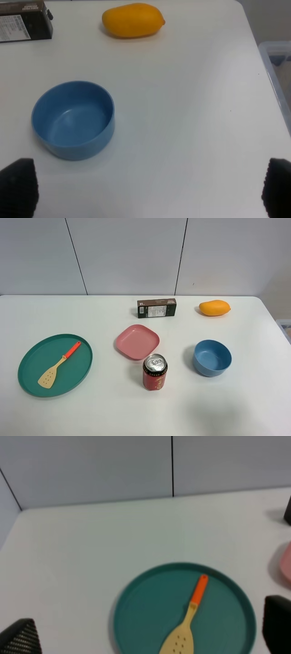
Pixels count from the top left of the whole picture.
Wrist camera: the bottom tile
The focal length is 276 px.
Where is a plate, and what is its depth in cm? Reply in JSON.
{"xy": [136, 609], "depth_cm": 49.3}
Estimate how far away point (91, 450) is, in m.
0.648
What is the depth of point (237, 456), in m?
0.675
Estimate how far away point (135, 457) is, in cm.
66.3
